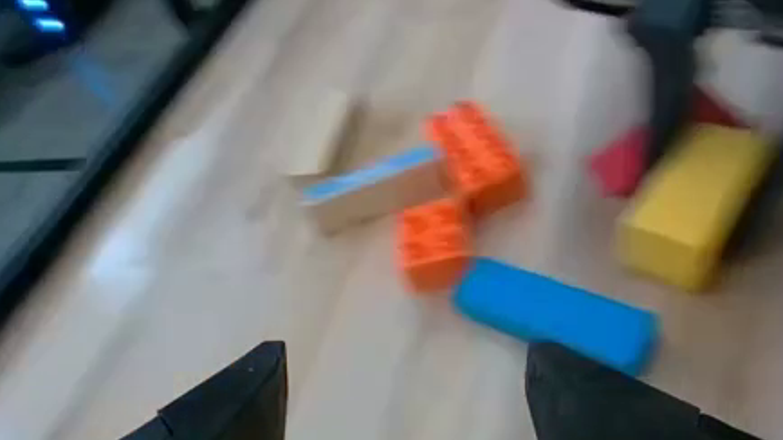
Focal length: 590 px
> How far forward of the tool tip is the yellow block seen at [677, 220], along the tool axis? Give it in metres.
Around 0.112 m forward.
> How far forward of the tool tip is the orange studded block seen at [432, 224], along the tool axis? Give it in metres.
Around 0.165 m forward.
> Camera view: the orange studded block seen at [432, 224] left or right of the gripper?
From what I can see, right.
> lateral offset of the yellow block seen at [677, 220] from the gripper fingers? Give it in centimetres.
11.0 cm right, more or less.
